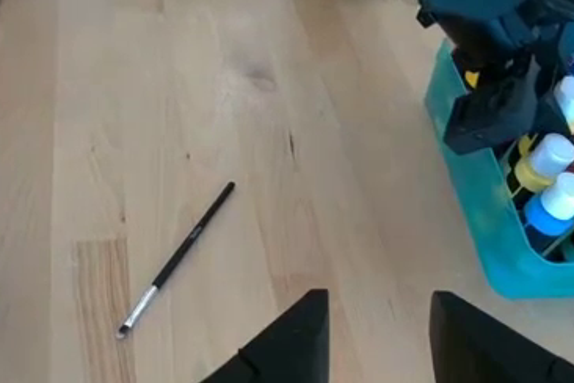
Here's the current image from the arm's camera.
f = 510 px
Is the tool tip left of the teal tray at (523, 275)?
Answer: yes
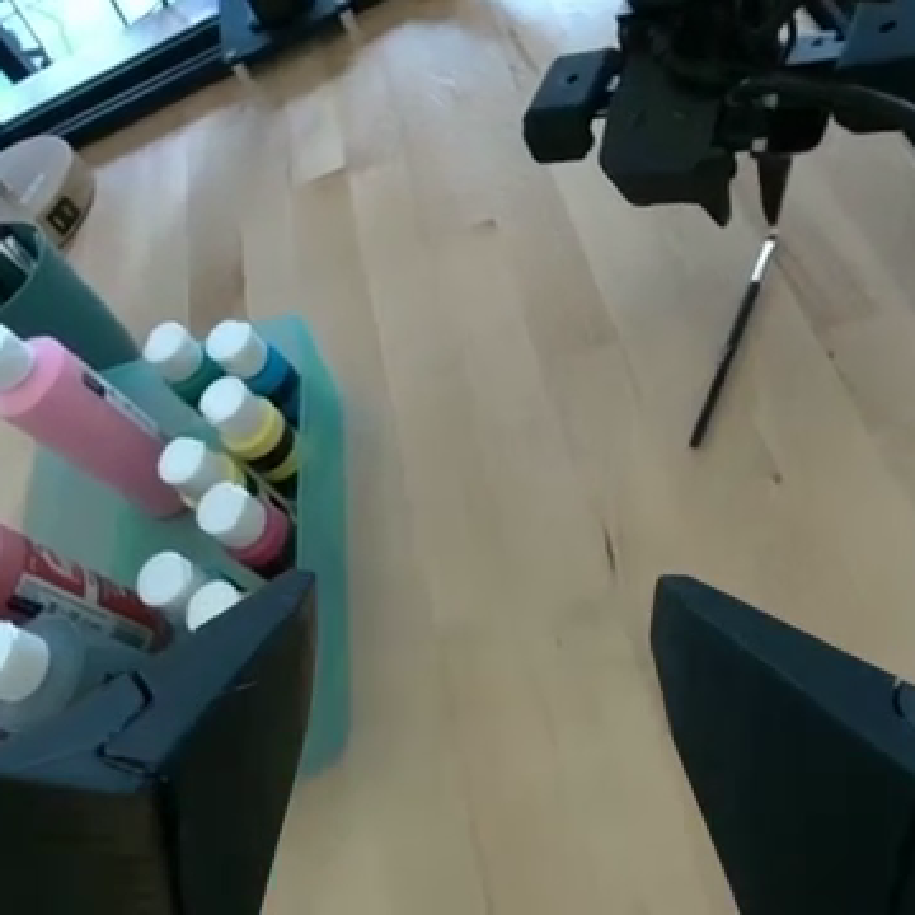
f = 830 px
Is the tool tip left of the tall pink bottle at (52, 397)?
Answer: no
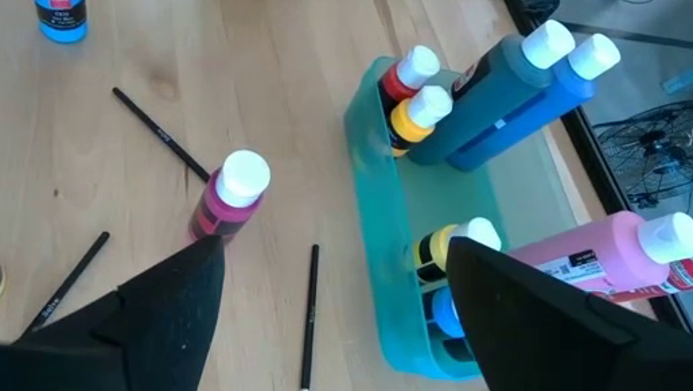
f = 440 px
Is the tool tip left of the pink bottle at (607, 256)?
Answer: yes
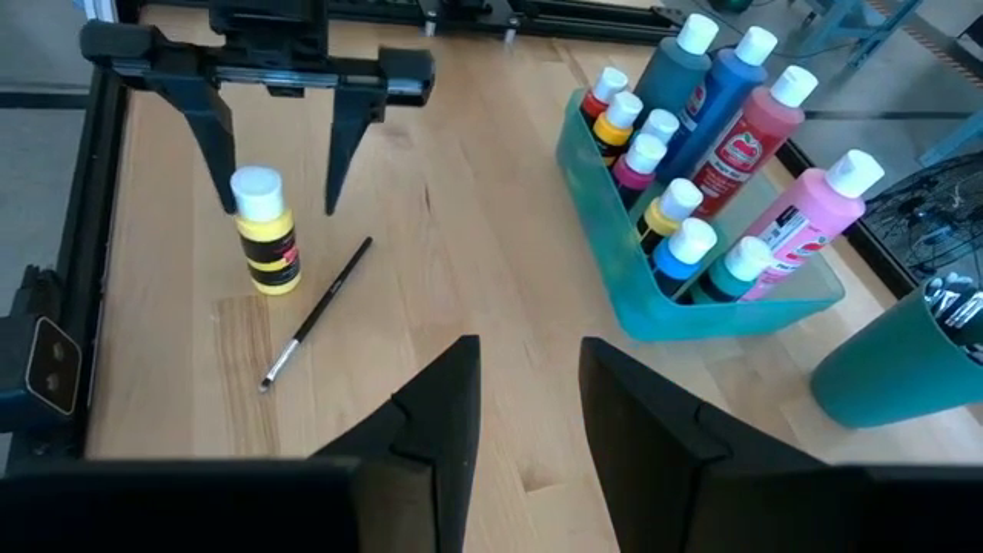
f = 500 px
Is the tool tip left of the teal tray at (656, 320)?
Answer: yes
